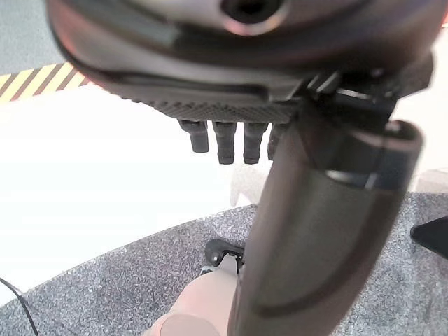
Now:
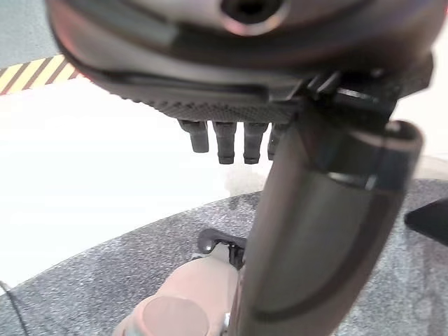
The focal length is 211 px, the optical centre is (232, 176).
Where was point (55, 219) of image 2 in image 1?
[66, 226]
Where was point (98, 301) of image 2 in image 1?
[107, 308]
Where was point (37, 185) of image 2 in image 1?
[48, 192]
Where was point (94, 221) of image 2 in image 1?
[104, 229]
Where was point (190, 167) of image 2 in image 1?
[199, 177]
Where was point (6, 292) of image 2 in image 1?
[18, 296]
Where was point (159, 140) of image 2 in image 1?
[168, 149]
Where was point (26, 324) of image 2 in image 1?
[37, 329]
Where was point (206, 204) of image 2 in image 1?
[214, 214]
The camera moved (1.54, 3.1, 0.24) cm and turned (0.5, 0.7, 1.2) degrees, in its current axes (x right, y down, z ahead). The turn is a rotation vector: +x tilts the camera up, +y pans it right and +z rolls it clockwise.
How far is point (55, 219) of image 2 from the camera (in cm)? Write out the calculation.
Same point in image 1: (66, 226)
Lens distortion: small
Without the rotation = (66, 226) rotated by (-0.5, -0.7, -1.2) degrees = (63, 232)
Disparity in y = 232 - 219 = 13 px
Pixels from centre = 232 - 176 = 56 px
Depth = (focal length * move down - pixels from centre * move ahead) / disparity = (211 * 3.1 - 56 * 0.24) / 13 = (654.1 - 13.44) / 13 = 640.66 / 13 = 49.3 cm
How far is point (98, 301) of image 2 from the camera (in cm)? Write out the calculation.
Same point in image 1: (107, 308)
Lens distortion: small
Without the rotation = (107, 308) rotated by (-0.5, -0.7, -1.2) degrees = (106, 314)
Disparity in y = 314 - 301 = 13 px
Pixels from centre = 314 - 176 = 138 px
Depth = (focal length * move down - pixels from centre * move ahead) / disparity = (211 * 3.1 - 138 * 0.24) / 13 = (654.1 - 33.12) / 13 = 620.98 / 13 = 47.8 cm
